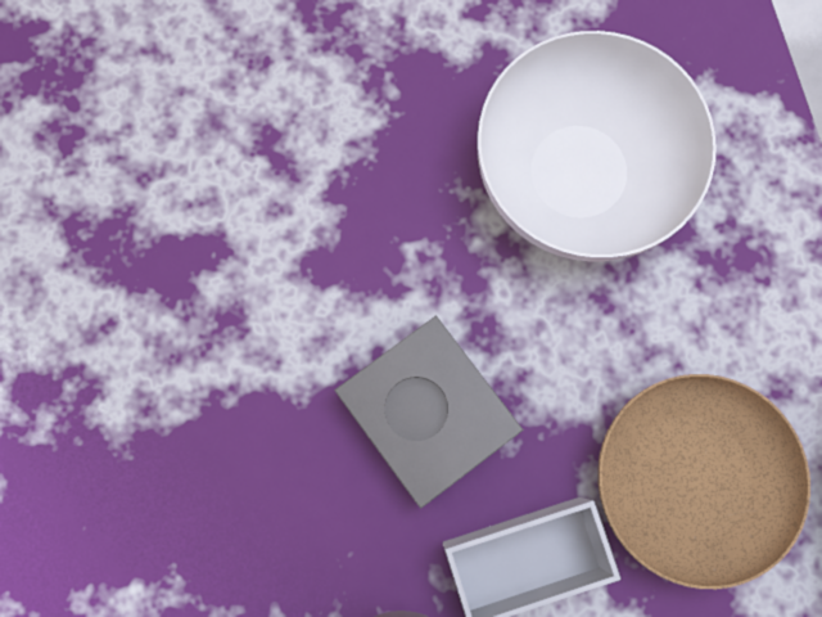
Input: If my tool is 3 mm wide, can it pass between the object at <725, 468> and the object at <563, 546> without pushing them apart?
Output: yes
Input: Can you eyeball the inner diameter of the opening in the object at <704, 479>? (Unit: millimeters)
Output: 108 mm
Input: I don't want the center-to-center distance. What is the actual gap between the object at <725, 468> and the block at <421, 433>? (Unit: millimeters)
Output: 42 mm
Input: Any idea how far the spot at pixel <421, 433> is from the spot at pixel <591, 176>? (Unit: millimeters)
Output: 182 mm
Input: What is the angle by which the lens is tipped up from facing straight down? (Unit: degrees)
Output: 10°
